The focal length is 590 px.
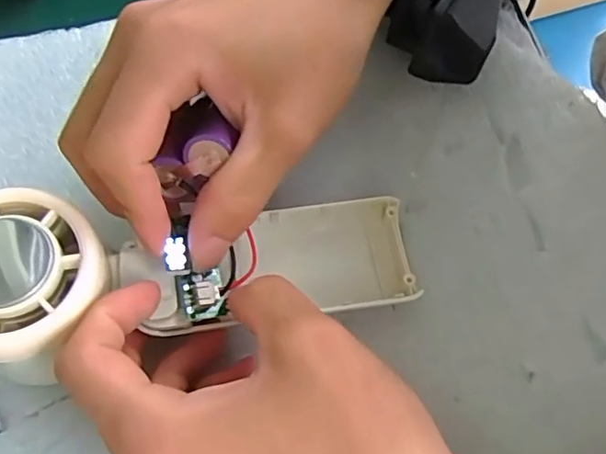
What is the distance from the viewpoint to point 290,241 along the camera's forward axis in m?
0.229

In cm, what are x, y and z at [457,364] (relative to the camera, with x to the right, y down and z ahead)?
(5.7, 5.1, 21.9)

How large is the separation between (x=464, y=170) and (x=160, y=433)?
164 mm

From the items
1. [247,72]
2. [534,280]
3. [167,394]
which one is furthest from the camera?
[534,280]

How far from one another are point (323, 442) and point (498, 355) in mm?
101

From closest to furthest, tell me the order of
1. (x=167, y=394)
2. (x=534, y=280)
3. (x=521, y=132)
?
(x=167, y=394), (x=534, y=280), (x=521, y=132)

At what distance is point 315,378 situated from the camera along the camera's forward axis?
0.506 feet

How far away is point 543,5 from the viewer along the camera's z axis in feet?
3.814

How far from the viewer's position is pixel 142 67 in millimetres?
169

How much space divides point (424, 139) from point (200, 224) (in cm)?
11.2

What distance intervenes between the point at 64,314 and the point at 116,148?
0.175 ft

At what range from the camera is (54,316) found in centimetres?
17.6

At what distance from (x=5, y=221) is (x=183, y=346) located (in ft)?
0.239

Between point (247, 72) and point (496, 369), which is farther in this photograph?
point (496, 369)

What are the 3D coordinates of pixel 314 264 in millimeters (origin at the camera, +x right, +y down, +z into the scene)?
(4, 15, 231)

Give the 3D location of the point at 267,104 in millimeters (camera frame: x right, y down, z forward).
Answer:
(-11, -39, 188)

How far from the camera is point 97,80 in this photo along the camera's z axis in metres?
0.192

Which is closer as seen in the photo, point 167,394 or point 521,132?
point 167,394

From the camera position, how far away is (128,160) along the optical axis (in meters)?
0.172

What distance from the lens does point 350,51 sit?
20.2cm

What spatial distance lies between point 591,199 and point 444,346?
84 millimetres

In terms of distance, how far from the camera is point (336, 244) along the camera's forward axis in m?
0.233
